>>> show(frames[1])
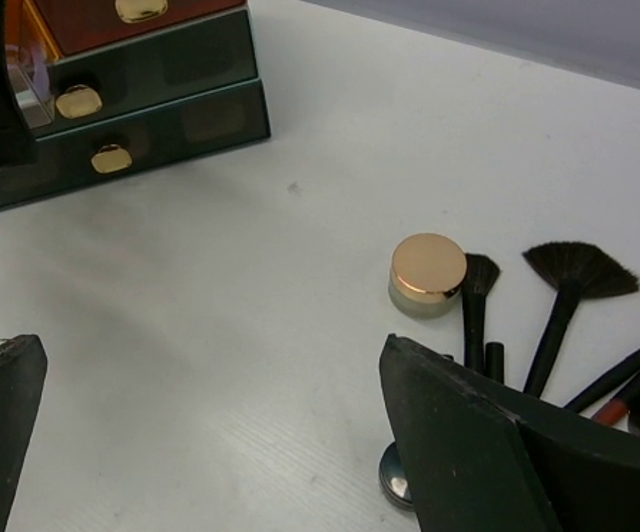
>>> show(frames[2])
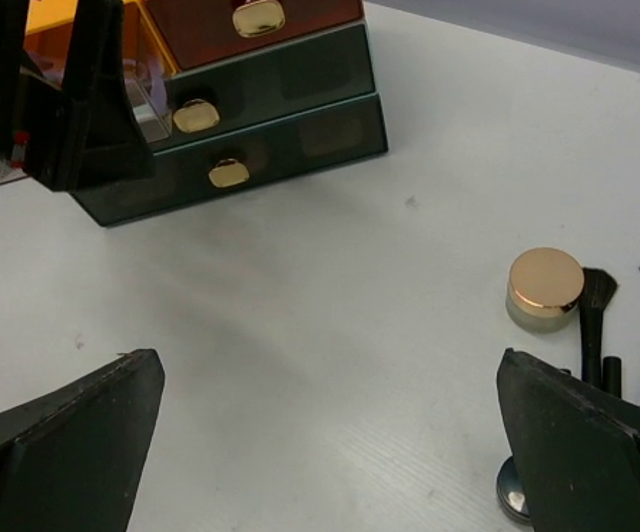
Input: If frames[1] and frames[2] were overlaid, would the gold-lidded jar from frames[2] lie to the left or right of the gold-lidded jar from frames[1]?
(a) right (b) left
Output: a
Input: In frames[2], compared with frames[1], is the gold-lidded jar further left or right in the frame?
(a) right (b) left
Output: a
